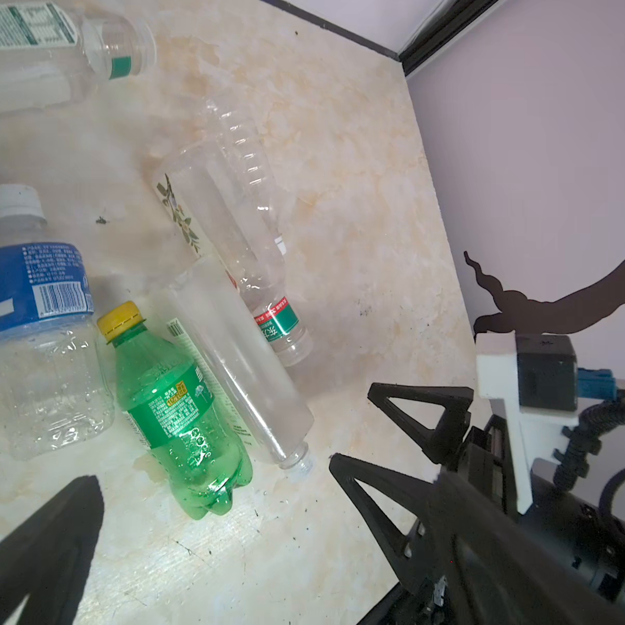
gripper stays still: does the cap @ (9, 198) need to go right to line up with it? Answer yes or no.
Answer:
Yes.
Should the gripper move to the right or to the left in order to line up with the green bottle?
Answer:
left
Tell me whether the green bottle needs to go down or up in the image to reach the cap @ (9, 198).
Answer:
up
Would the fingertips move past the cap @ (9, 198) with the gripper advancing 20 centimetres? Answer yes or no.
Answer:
Yes.
